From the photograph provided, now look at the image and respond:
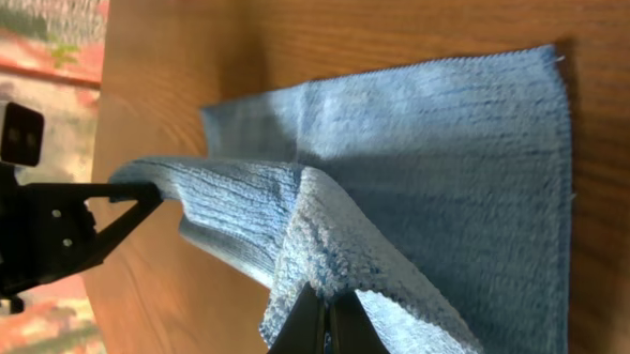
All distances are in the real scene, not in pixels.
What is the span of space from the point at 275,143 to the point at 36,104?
0.923m

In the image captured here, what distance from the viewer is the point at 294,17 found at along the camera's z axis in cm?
25.8

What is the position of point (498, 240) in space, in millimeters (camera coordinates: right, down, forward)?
(79, 27, 147)

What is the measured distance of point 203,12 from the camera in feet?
1.216

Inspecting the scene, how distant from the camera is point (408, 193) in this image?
18.0 centimetres

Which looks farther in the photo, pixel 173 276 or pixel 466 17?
pixel 173 276

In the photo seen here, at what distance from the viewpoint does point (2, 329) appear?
1.028 m

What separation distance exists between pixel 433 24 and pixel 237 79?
191 millimetres

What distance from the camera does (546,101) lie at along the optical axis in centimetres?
13.6

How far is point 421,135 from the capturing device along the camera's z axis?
177 mm

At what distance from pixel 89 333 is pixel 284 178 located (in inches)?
52.97

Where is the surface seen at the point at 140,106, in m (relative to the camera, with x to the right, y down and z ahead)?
(-0.257, -0.104, 0.518)

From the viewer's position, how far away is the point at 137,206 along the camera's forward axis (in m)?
0.255

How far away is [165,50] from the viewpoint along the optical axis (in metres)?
0.451

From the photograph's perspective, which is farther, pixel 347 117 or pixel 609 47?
pixel 347 117

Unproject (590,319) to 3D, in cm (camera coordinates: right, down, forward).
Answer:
(10.2, 5.3, 12.4)

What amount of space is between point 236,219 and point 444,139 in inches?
5.31

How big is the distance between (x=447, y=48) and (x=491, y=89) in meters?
0.032

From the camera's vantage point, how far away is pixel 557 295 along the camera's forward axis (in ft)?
0.429

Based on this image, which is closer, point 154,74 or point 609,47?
point 609,47

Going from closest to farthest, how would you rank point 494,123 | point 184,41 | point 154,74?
point 494,123 → point 184,41 → point 154,74

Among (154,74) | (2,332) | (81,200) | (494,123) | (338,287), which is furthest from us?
(2,332)

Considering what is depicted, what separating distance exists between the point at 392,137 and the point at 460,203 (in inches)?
2.03
